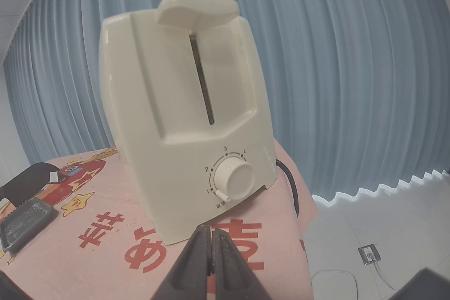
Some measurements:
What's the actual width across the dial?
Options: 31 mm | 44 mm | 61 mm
31 mm
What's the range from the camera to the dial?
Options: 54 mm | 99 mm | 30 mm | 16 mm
99 mm
